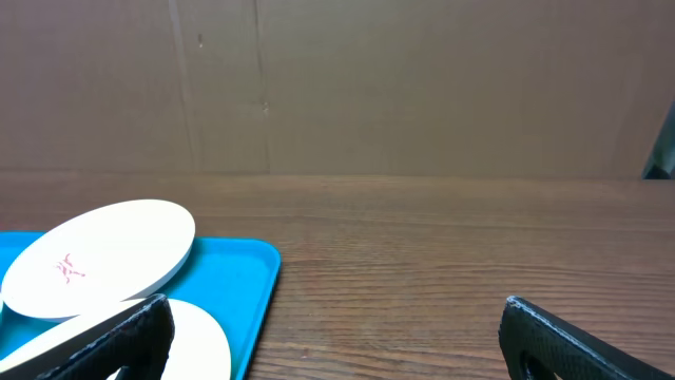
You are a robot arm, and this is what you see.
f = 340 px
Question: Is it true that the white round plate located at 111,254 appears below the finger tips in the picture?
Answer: no

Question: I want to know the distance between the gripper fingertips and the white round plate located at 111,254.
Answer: around 40.6 cm

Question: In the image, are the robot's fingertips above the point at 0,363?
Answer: yes

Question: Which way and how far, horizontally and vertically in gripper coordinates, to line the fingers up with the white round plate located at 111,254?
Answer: 26.5 cm to the left, 16.6 cm down

